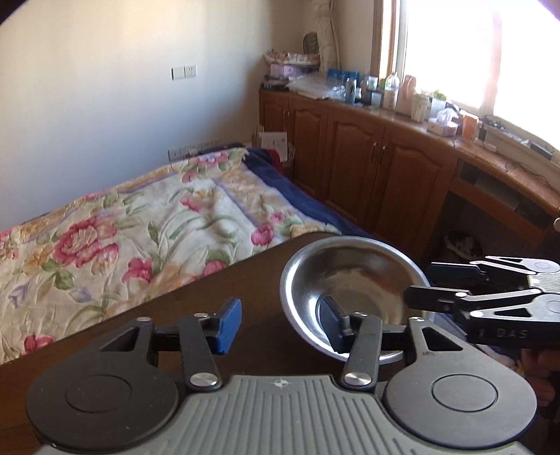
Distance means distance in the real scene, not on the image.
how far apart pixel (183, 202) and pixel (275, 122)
47.9 inches
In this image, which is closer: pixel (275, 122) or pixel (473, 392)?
Pixel (473, 392)
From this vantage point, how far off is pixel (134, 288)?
22.5 inches
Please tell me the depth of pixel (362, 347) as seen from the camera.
2.9 inches
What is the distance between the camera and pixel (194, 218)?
31.2 inches
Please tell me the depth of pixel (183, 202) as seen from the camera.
33.8 inches
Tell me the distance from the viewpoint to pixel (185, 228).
29.7 inches
